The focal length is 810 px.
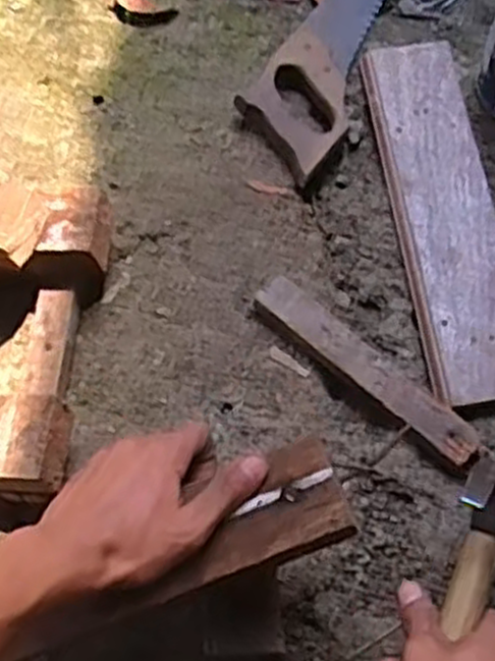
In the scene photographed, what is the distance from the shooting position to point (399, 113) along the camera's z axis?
73.0 cm

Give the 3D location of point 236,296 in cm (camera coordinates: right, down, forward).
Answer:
(-0.9, -2.8, 67.7)

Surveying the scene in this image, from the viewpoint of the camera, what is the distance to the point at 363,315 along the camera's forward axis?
682 millimetres

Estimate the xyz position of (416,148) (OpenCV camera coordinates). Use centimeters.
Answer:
(14.9, -16.0, 71.5)

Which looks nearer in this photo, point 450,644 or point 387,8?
point 450,644

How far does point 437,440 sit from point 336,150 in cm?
29.4

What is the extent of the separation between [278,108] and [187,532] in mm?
408

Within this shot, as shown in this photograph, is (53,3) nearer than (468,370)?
No

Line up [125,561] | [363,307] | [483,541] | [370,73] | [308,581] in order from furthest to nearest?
[370,73] > [363,307] > [308,581] > [483,541] > [125,561]

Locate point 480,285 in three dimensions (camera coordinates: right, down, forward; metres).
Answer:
(0.190, -0.037, 0.658)

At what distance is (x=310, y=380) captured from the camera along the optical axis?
0.642 meters

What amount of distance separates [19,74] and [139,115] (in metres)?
0.121

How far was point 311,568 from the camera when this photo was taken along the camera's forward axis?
584mm

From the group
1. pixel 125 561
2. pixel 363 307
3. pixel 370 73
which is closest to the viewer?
pixel 125 561

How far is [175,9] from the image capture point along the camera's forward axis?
0.806m

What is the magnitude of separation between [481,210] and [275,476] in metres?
0.332

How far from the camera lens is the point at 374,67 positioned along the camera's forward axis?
0.753m

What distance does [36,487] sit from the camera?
0.552 metres

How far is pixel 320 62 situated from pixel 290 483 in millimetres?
432

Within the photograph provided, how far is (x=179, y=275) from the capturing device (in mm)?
687

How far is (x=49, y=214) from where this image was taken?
0.633m

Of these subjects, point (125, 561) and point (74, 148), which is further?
point (74, 148)

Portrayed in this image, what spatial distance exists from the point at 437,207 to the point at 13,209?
13.44 inches
